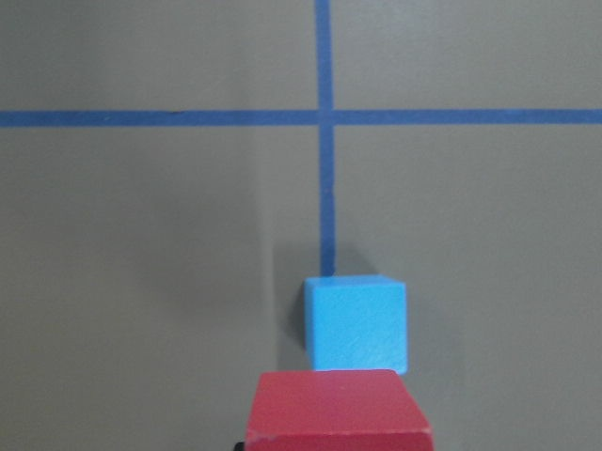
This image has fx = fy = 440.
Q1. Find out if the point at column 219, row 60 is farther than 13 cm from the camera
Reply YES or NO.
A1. YES

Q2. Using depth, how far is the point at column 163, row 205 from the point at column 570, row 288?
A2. Approximately 27.6 cm.

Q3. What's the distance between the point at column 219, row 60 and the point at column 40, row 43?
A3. That's roughly 10.9 cm.

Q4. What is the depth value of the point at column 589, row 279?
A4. 29.8 cm or so.

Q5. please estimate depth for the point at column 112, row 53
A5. The point at column 112, row 53 sits about 27.2 cm away.

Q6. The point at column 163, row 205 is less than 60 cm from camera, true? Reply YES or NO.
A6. YES

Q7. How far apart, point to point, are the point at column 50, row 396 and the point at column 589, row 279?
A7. About 35.8 cm.

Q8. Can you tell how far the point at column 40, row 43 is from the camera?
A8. The point at column 40, row 43 sits about 26.8 cm away.

